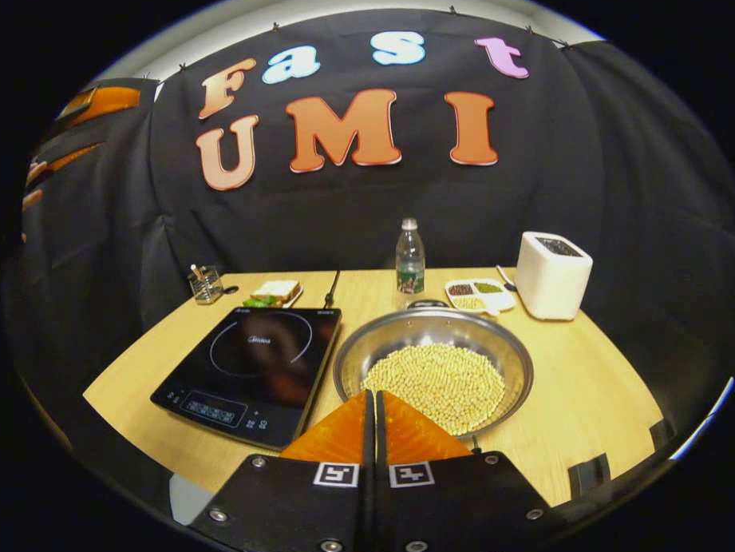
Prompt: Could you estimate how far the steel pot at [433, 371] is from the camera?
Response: 0.34 metres

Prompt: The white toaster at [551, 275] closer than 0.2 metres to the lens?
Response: Nope

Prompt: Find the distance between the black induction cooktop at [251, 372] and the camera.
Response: 0.31 metres

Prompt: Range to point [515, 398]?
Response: 0.24 metres

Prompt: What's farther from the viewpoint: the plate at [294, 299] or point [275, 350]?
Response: The plate at [294, 299]

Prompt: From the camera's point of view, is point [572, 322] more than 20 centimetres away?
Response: Yep

